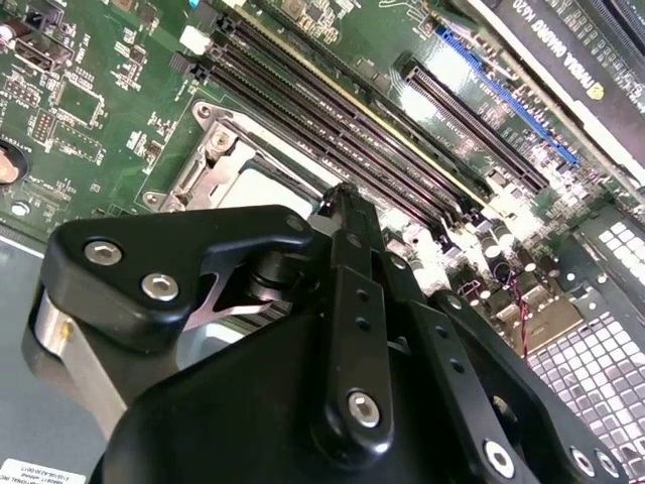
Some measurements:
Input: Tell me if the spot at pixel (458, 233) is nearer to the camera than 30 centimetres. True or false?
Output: true
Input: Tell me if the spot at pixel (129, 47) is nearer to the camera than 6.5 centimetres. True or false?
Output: false
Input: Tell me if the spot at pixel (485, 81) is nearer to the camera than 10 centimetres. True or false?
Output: false
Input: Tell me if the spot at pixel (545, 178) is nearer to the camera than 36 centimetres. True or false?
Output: true
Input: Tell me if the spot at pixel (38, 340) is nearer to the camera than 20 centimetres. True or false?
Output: true
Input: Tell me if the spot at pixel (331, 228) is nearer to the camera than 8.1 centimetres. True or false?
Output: false
